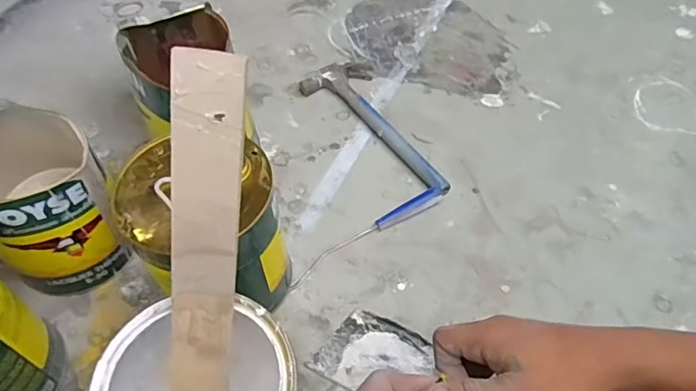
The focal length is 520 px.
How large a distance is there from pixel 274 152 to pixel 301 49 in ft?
0.88

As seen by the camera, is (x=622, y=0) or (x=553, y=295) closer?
(x=553, y=295)

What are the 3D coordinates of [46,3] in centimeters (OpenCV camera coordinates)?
(-59.6, -38.0, 106.9)

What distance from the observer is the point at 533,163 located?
2.777 feet

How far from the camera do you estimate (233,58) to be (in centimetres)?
36.9

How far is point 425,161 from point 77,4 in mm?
781

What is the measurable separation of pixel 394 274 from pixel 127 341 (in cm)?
36.9

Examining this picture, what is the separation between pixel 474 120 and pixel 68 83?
2.352 feet

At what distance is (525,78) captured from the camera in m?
0.98

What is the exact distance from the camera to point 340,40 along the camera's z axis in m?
1.03

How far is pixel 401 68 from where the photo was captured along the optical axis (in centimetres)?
98.7

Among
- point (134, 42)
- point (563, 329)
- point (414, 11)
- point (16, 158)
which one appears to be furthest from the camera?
point (414, 11)

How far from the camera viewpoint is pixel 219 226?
0.42 meters

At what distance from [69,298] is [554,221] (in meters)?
0.70

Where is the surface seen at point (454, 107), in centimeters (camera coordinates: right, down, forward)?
(19.4, -15.7, 92.6)

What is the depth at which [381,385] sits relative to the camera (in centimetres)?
35.3

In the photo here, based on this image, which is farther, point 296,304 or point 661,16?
point 661,16

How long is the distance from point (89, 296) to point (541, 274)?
0.61 meters

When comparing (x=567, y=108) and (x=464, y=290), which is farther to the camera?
(x=567, y=108)

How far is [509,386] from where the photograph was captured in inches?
13.03

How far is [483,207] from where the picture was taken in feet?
2.60

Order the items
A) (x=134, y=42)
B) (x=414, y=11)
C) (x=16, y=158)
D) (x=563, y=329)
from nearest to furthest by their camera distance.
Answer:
(x=563, y=329)
(x=16, y=158)
(x=134, y=42)
(x=414, y=11)

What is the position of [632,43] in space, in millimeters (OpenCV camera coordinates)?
(587, -311, 1052)
